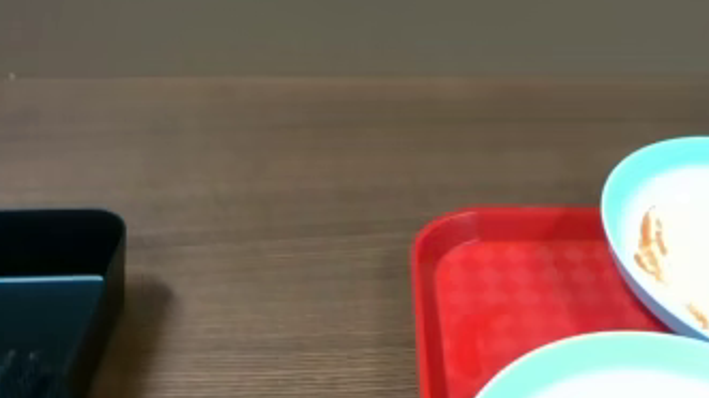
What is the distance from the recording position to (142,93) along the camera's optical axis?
58.7 centimetres

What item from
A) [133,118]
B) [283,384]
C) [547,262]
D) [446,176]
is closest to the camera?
[283,384]

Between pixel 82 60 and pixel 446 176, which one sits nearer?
pixel 446 176

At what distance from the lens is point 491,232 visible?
407mm

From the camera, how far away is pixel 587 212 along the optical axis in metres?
0.41

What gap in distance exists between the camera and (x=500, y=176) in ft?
1.56

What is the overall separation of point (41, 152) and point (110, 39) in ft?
0.46

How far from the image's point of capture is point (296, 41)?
23.61 inches

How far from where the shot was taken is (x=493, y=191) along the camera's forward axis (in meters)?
0.46

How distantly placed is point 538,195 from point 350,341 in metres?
0.18

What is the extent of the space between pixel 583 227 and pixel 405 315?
125 millimetres

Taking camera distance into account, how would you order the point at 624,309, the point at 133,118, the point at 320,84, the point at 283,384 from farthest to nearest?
the point at 320,84, the point at 133,118, the point at 624,309, the point at 283,384

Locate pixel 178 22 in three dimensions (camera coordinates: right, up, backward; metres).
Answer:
(-0.146, 0.149, -0.590)

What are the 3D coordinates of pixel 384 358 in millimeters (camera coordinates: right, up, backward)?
(15, -76, -338)

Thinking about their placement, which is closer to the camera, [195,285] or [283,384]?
[283,384]

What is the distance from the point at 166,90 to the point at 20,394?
0.53 metres

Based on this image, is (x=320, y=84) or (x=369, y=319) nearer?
(x=369, y=319)

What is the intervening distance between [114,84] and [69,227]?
266mm

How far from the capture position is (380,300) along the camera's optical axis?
1.224ft

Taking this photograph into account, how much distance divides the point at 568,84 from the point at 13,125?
452mm

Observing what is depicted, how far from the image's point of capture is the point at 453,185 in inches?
18.35

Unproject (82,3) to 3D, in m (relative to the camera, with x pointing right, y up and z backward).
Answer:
(-0.221, 0.161, -0.580)

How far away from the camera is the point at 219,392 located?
0.32m
